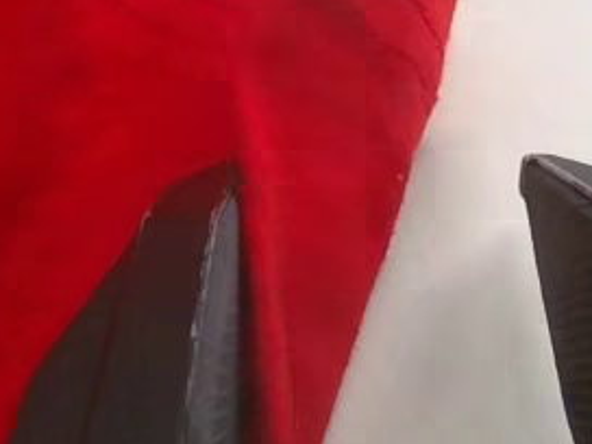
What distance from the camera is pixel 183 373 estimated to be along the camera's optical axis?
0.065 meters

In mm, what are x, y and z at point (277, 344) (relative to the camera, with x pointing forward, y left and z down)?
(85, 2, 12)

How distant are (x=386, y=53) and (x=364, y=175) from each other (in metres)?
0.014

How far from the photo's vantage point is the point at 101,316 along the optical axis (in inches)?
2.72

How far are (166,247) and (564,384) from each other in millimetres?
43

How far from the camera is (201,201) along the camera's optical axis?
7.6cm

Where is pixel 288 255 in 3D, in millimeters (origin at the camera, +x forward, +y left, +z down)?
(92, 1, 3)

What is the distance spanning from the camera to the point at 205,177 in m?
0.080

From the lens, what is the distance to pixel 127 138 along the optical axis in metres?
0.105

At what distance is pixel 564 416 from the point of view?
9.8 centimetres

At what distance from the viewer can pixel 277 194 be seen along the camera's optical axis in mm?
91

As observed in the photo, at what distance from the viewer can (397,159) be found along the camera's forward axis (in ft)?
0.322

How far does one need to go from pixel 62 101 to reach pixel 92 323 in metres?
0.045

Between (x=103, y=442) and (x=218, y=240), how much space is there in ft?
0.065

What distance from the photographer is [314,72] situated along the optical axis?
0.319ft

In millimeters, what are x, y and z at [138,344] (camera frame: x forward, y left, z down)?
(67, 12, 9)
